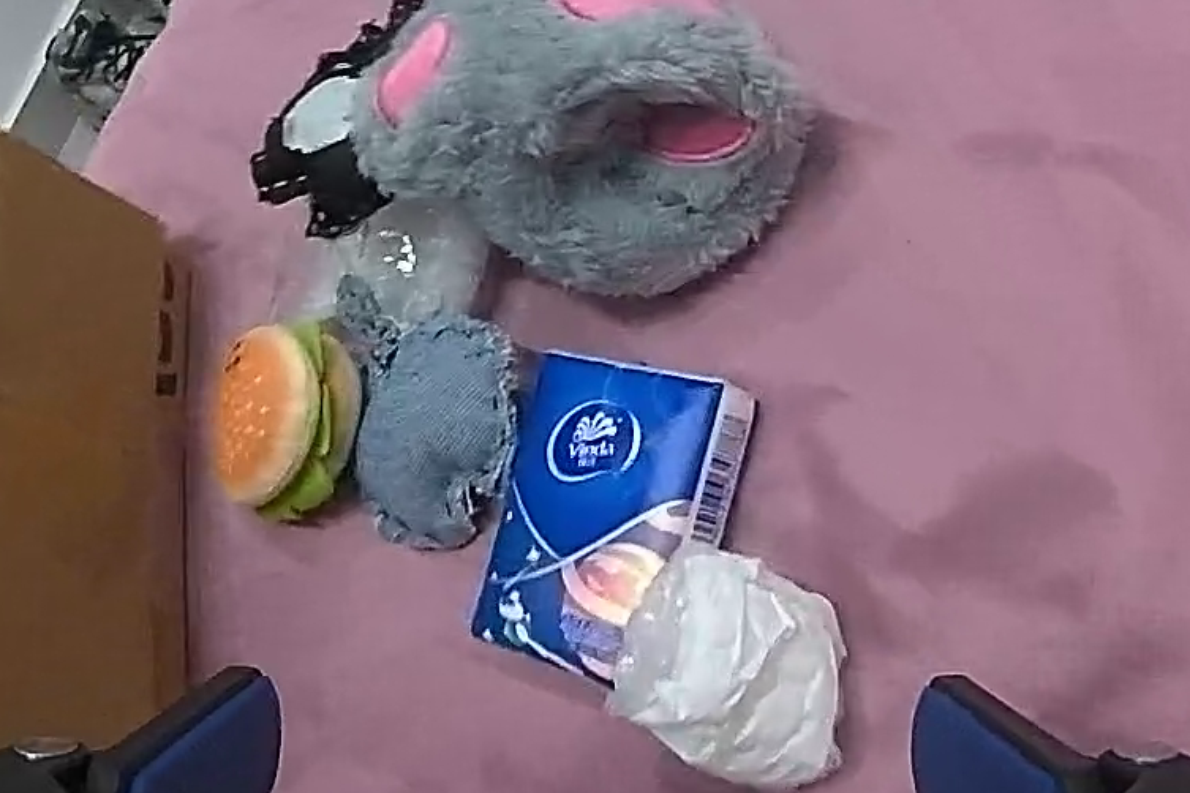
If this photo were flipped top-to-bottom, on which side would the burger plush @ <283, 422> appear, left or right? left
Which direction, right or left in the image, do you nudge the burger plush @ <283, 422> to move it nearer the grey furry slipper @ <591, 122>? right
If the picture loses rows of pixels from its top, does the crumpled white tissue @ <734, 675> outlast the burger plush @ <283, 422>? yes
